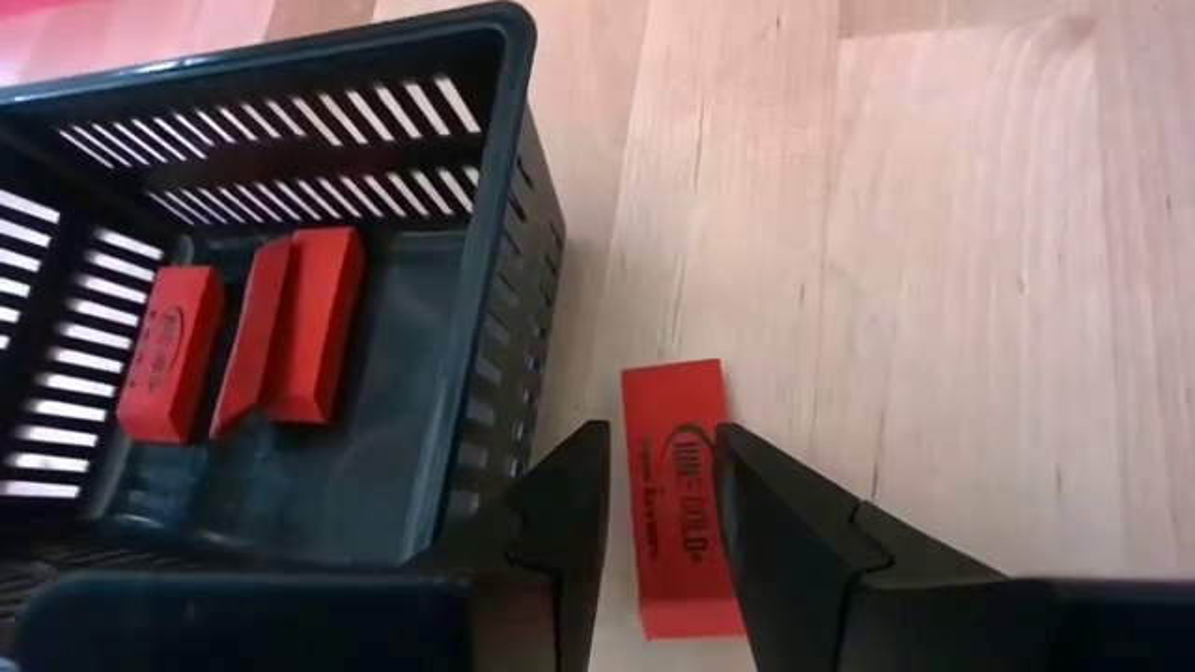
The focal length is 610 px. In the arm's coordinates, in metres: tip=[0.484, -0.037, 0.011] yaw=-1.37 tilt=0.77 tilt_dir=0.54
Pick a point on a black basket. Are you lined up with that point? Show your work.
Black basket: pixel (402, 374)
Going straight down, the gripper lands at: (669, 456)
Gap right in the picture ≈ -0.067 m
Gap up in the picture ≈ 0.025 m
Picture right, in the arm's axes = (cos(yaw), sin(yaw)) = (cos(-1.37), sin(-1.37)) = (0.199, -0.980)
Picture up, in the arm's axes = (-sin(yaw), cos(yaw)) = (0.980, 0.199)
Move = gap right × picture right + gap up × picture up = -0.067 × (0.199, -0.980) + 0.025 × (0.980, 0.199) = (0.011, 0.071) m
Target = tip + move = (0.484, -0.037) + (0.011, 0.071) = (0.495, 0.034) m
Distance to move = √(0.011² + 0.071²) = 0.072 m
Lined up (within 0.02 m)? 0.072 ≥ 0.02, so no
